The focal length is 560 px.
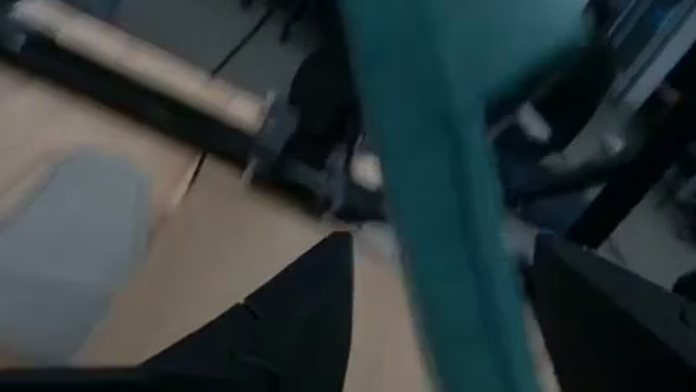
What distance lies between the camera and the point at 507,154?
7.314 feet

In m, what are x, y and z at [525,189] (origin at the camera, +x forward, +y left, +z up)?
(0.701, -0.230, 0.009)

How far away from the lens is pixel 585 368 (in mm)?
83

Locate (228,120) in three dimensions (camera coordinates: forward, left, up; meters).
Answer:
(0.725, 0.153, 0.098)

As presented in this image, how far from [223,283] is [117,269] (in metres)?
0.110

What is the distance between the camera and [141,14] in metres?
2.862

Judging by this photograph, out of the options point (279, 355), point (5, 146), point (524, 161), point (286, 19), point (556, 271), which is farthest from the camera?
point (286, 19)

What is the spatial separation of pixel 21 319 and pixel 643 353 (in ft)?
1.168

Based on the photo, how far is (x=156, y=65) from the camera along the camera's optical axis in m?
0.769

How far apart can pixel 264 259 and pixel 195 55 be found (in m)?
2.641

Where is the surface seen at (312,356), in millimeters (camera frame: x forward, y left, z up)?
(75, 5, -21)

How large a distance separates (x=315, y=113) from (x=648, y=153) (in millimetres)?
402

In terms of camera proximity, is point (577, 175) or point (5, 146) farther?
point (577, 175)

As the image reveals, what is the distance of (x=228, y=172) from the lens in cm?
65.9

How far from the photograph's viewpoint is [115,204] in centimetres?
45.6

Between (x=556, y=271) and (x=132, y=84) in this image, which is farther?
(x=132, y=84)

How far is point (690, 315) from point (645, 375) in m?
0.010

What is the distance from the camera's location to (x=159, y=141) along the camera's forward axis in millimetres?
647

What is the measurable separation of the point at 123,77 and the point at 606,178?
0.608m

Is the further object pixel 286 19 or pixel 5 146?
pixel 286 19

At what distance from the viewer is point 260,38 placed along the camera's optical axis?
3405mm

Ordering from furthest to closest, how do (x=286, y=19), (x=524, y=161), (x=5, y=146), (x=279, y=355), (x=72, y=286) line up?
(x=286, y=19)
(x=524, y=161)
(x=5, y=146)
(x=72, y=286)
(x=279, y=355)

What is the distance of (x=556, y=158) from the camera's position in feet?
7.355
